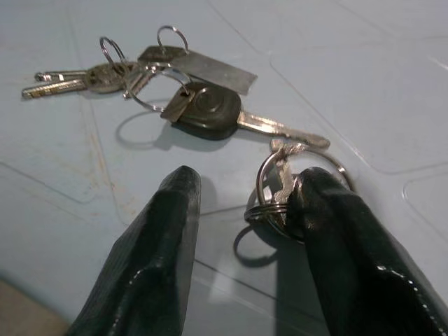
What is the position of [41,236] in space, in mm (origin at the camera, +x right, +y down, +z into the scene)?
(-63, 26, 98)

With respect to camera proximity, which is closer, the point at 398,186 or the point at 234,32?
the point at 398,186

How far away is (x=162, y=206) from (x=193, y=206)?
13 mm

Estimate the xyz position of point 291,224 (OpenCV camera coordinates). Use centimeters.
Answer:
(2.4, 2.2, 10.1)

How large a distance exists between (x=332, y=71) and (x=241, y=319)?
14.4 centimetres

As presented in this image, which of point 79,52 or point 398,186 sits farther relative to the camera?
point 79,52

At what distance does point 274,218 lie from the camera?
10.5cm

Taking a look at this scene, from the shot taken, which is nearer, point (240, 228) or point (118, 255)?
point (118, 255)

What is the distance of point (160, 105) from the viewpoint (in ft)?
0.47

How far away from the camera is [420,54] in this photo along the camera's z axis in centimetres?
18.9

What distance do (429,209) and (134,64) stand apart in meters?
0.16

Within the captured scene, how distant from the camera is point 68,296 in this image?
8.6 centimetres

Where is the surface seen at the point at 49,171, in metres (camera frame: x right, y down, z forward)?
(-0.071, 0.004, 0.115)

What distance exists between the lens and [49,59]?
6.20 inches

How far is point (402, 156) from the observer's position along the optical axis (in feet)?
0.44

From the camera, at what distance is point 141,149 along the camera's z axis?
12.5 centimetres

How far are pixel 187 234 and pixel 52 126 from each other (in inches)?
3.83

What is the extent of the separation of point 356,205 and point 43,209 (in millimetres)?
105

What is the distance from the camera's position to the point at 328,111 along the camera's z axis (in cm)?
14.8

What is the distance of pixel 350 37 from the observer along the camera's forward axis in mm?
200

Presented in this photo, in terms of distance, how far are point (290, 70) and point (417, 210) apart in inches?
3.85

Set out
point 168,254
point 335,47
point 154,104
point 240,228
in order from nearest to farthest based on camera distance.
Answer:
point 168,254 → point 240,228 → point 154,104 → point 335,47

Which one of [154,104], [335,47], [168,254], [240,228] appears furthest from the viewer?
[335,47]
